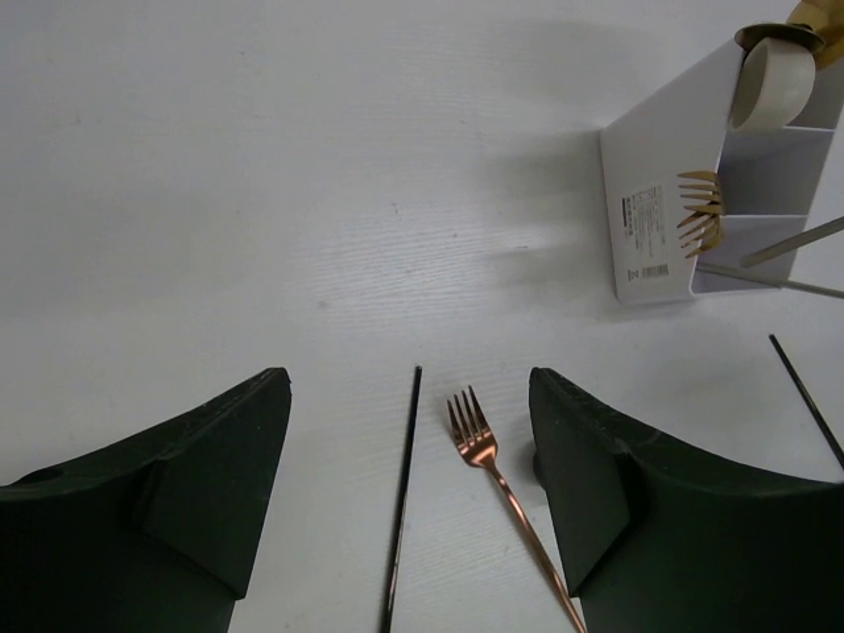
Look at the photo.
Q: quick check: the dark chopstick at (388, 603) left or right of the tool tip
Tell me briefly.
A: That's left.
